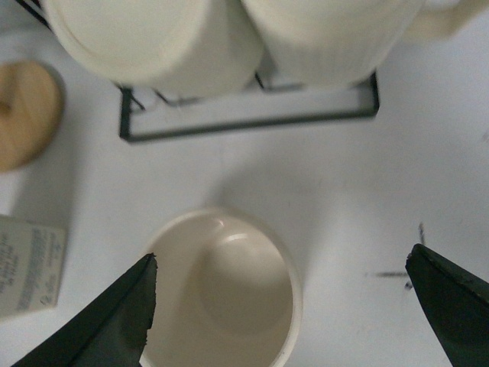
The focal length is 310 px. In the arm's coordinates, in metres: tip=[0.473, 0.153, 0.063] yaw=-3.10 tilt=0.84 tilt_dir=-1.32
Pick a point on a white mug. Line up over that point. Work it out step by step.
White mug: at (182, 47)
Going straight down, the gripper lands at: (284, 263)
Error right in the image ≈ -0.032 m
Error up in the image ≈ 0.078 m
Image right, in the arm's axes = (cos(yaw), sin(yaw)) = (cos(-3.10), sin(-3.10)) = (-0.999, -0.042)
Image up, in the arm's axes = (-sin(yaw), cos(yaw)) = (0.042, -0.999)
Move = error right × image right + error up × image up = -0.032 × (-0.999, -0.042) + 0.078 × (0.042, -0.999) = (0.035, -0.077) m
Goal = tip + move = (0.473, 0.153) + (0.035, -0.077) = (0.508, 0.076) m
Distance to move = √(0.035² + (-0.077)²) = 0.085 m
Lined up before the move (within 0.02 m)? 0.085 ≥ 0.02, so no
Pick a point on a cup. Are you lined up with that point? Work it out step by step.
Cup: at (228, 311)
Going straight down, the gripper lands at: (284, 263)
Error right in the image ≈ -0.052 m
Error up in the image ≈ -0.031 m
Image right, in the arm's axes = (cos(yaw), sin(yaw)) = (cos(-3.10), sin(-3.10)) = (-0.999, -0.042)
Image up, in the arm's axes = (-sin(yaw), cos(yaw)) = (0.042, -0.999)
Move = error right × image right + error up × image up = -0.052 × (-0.999, -0.042) + (-0.031) × (0.042, -0.999) = (0.051, 0.033) m
Goal = tip + move = (0.473, 0.153) + (0.051, 0.033) = (0.524, 0.186) m
Distance to move = √(0.051² + 0.033²) = 0.061 m
Lined up (within 0.02 m)? 0.061 ≥ 0.02, so no
